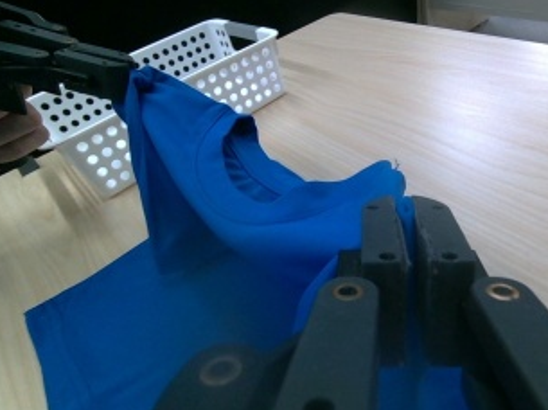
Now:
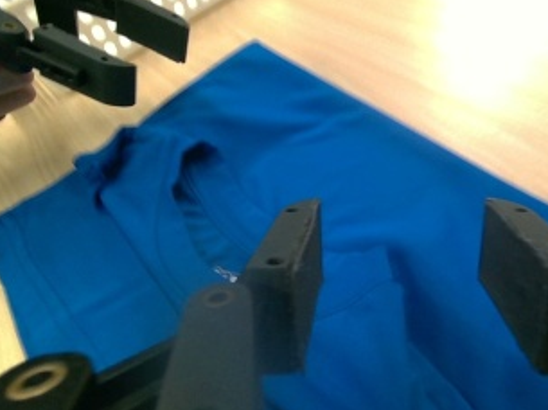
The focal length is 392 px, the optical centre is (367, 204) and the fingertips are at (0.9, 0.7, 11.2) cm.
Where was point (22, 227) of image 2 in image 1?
[62, 313]
